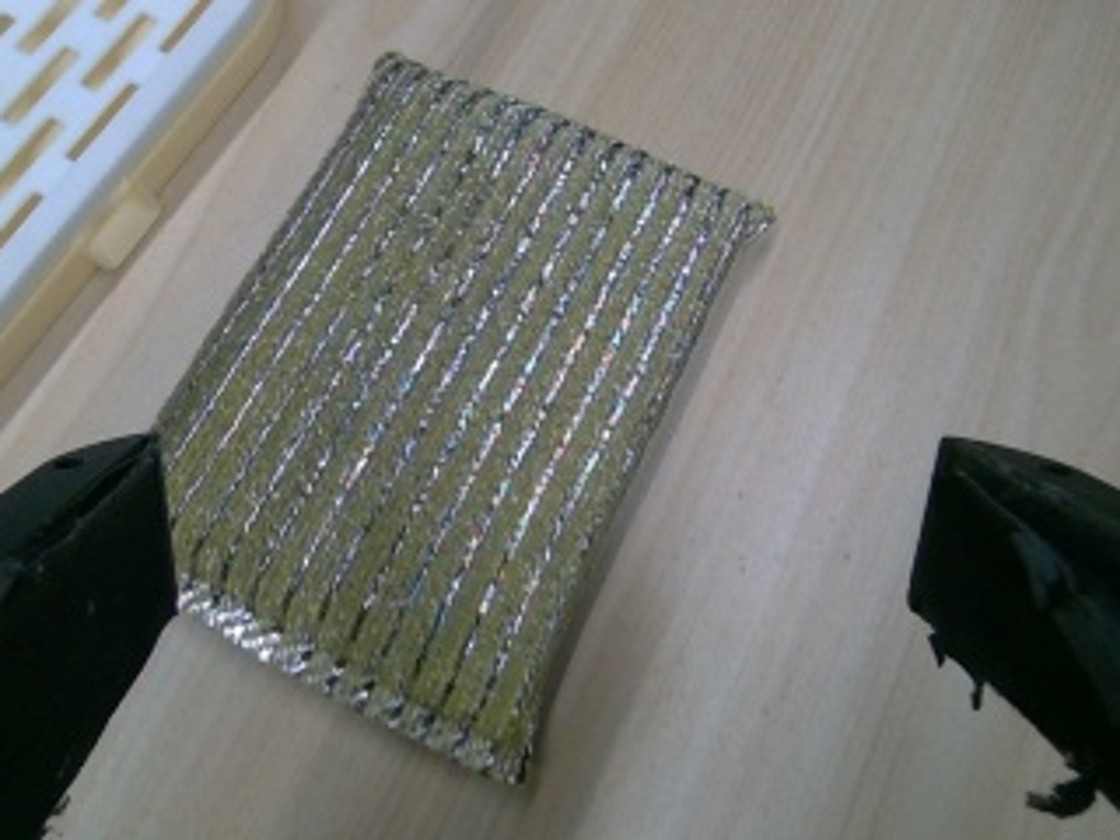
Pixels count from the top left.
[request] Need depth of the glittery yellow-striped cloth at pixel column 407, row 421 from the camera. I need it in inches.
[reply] 6.2
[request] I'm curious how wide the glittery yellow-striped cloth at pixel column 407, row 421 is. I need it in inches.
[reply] 3.5
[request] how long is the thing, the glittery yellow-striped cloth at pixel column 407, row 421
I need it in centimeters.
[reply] 13.3
